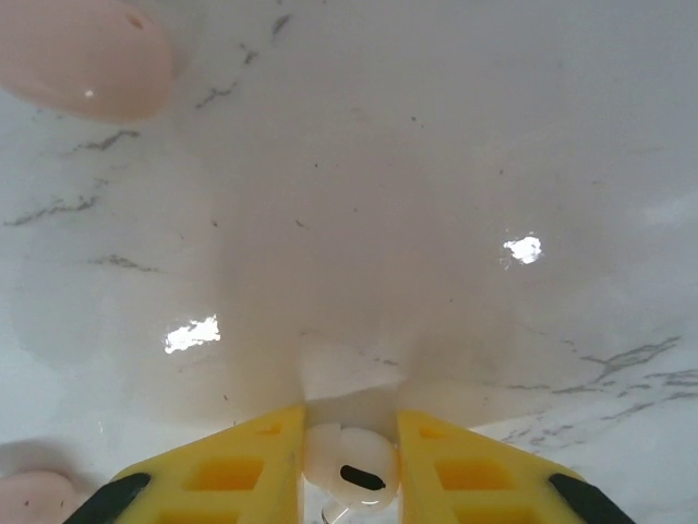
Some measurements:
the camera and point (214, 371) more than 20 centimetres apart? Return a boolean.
False

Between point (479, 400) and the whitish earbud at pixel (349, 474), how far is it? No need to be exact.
Roughly 3 centimetres.

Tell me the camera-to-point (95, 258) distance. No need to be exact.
Around 7 centimetres.

